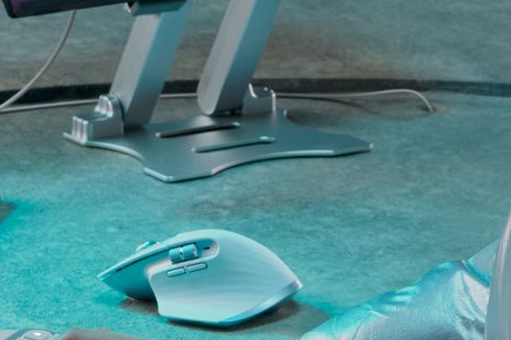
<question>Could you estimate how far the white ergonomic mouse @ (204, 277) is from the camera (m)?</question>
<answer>approx. 1.46 meters</answer>
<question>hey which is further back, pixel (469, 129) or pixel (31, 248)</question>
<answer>pixel (469, 129)</answer>
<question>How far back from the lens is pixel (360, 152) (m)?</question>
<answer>approx. 1.76 meters</answer>
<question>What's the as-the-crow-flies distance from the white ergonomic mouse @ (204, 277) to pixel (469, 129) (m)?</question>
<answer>approx. 0.45 meters</answer>
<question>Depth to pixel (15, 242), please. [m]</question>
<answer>approx. 1.58 meters</answer>
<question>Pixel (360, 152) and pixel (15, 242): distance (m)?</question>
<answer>approx. 0.33 meters</answer>
